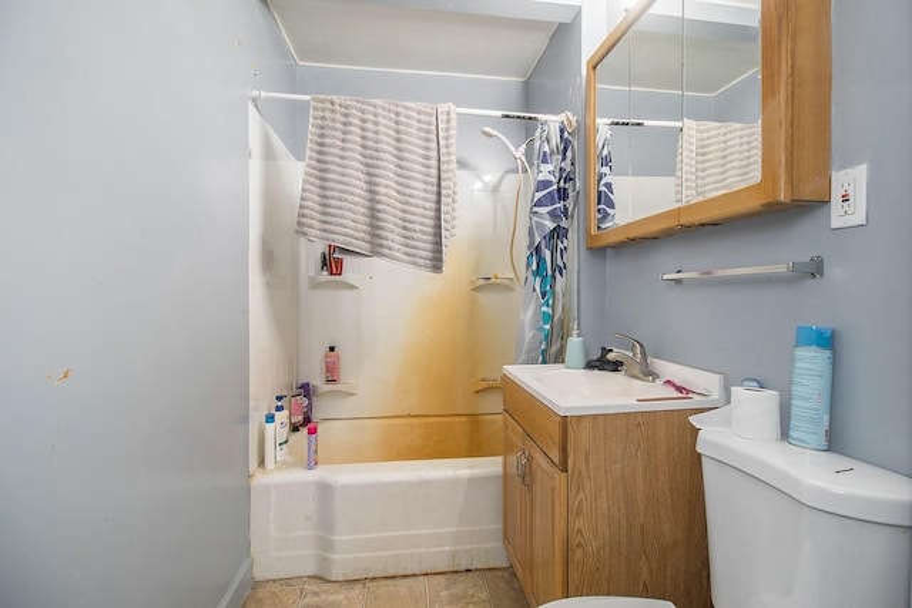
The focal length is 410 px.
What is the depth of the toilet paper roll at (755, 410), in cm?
84.0
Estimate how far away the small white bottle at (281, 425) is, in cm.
178.6
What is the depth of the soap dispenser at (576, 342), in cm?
160.1
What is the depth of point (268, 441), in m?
1.71
